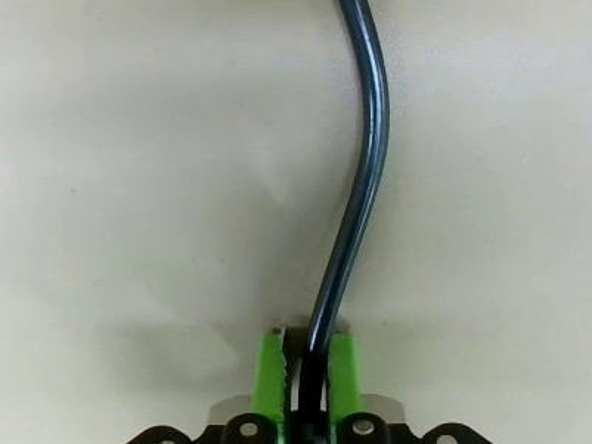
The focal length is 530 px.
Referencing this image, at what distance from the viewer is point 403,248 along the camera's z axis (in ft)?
0.481

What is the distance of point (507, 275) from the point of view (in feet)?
0.487

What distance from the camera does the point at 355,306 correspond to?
0.153 metres

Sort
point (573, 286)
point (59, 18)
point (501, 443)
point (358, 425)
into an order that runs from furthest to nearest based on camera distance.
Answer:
point (501, 443), point (573, 286), point (59, 18), point (358, 425)

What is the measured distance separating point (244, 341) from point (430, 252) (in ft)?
0.200

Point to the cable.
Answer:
(380, 139)

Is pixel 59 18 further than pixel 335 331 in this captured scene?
No

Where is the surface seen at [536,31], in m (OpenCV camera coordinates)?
(0.063, -0.050, 0.124)

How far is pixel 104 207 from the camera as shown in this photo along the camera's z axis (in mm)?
145

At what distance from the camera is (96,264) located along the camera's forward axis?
0.496ft

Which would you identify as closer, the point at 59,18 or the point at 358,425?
the point at 358,425

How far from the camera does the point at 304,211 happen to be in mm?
144

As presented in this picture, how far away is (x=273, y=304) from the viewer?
15.4 centimetres

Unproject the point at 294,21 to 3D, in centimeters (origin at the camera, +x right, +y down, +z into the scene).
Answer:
(0.0, -5.0, 12.6)

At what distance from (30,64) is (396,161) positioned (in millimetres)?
103

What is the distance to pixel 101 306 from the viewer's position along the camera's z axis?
6.16 inches

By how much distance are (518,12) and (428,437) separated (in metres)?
0.104

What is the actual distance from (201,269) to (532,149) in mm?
98
